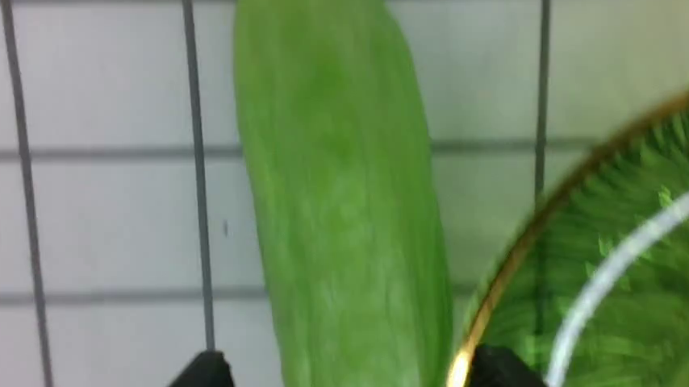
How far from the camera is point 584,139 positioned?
0.205 m

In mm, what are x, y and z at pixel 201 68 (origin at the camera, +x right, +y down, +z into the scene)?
(-38, -34, 197)

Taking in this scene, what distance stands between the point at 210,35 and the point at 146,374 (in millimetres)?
99

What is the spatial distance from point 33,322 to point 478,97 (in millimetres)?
141

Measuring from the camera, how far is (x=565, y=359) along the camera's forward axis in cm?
20.4

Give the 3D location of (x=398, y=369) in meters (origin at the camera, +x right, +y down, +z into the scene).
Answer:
(0.013, 0.042, 0.171)

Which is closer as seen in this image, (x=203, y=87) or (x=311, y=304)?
(x=311, y=304)

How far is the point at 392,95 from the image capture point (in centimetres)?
16.8

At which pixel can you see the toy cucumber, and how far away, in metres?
(344,205), 0.166 metres

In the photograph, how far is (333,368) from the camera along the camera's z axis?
17.3 cm

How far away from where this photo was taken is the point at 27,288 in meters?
0.205

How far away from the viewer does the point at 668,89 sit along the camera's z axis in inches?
8.01

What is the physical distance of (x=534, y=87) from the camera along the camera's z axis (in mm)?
201

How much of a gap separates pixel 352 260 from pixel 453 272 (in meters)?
0.051

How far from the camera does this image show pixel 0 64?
0.195 meters

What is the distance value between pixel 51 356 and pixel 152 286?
3.7cm

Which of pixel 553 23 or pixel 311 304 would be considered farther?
pixel 553 23
